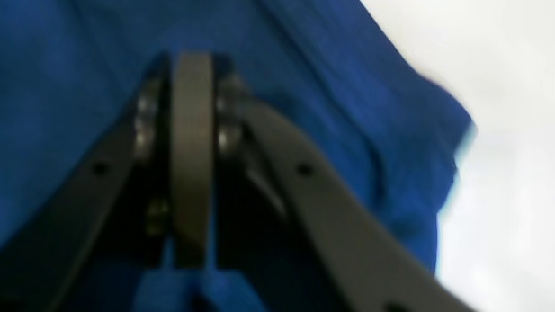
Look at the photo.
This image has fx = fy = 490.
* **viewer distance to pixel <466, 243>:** 7 in
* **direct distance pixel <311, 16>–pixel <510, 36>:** 2 in
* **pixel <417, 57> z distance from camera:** 6 in
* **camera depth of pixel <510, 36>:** 6 in
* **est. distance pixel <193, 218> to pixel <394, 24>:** 4 in
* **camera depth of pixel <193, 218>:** 4 in
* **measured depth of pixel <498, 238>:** 7 in
